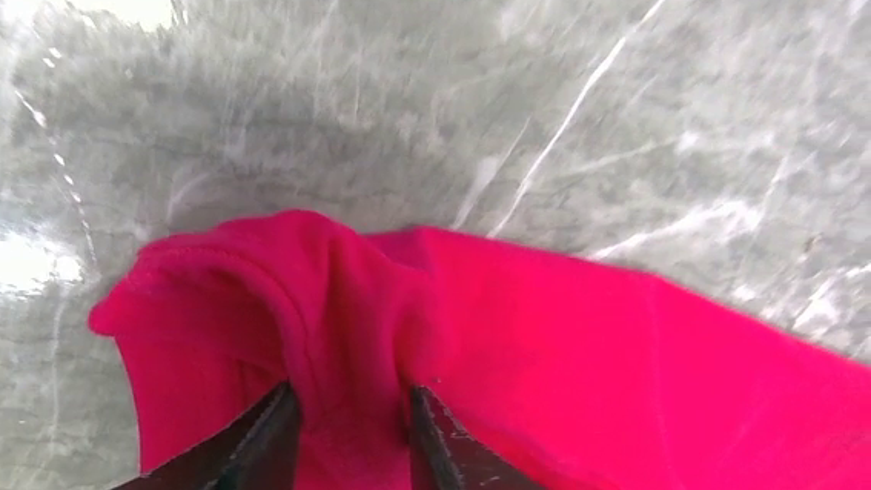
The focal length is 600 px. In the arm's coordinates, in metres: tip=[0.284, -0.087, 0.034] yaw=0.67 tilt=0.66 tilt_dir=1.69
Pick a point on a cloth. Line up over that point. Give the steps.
Cloth: pixel (636, 397)
Where the gripper would land: (341, 382)
Gap right in the picture ≈ 0.113 m
Gap up in the picture ≈ -0.028 m
Picture right, in the arm's axes = (cos(yaw), sin(yaw)) = (cos(0.67), sin(0.67)) = (0.784, 0.621)
Picture up, in the arm's axes = (-sin(yaw), cos(yaw)) = (-0.621, 0.784)
Move = gap right · picture right + gap up · picture up = 0.113 · (0.784, 0.621) + (-0.028) · (-0.621, 0.784) = (0.106, 0.048) m
New position = tip + move = (0.284, -0.087) + (0.106, 0.048) = (0.390, -0.039) m
Distance to move = √(0.106² + 0.048²) = 0.116 m
Lined up before the move (within 0.02 m)? 0.116 ≥ 0.02, so no
